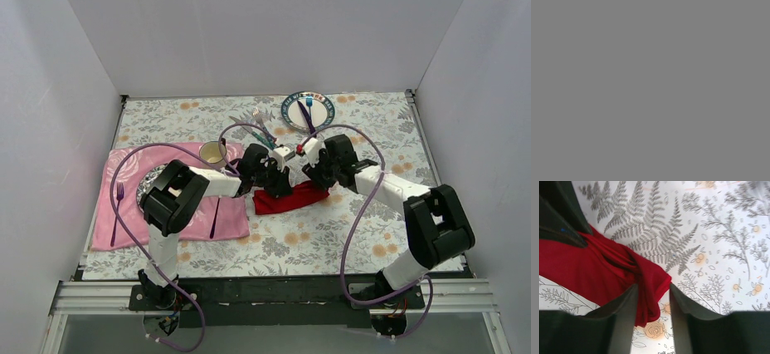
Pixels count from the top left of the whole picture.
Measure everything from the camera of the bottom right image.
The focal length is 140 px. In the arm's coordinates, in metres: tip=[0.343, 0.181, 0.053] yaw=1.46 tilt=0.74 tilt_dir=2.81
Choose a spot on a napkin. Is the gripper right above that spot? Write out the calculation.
Napkin: pixel (593, 267)
Spot straight below the gripper: (651, 284)
Gap right in the image ≈ -0.064 m
Gap up in the image ≈ 0.018 m
Image right, in the arm's axes = (cos(yaw), sin(yaw)) = (cos(1.46), sin(1.46)) = (0.111, 0.994)
Image up, in the arm's axes = (-sin(yaw), cos(yaw)) = (-0.994, 0.111)
Move = gap right × image right + gap up × image up = -0.064 × (0.111, 0.994) + 0.018 × (-0.994, 0.111) = (-0.025, -0.062) m
Goal = tip + move = (0.343, 0.181) + (-0.025, -0.062) = (0.318, 0.119) m
Distance to move = √((-0.025)² + (-0.062)²) = 0.067 m
Lined up (within 0.02 m)? 0.067 ≥ 0.02, so no
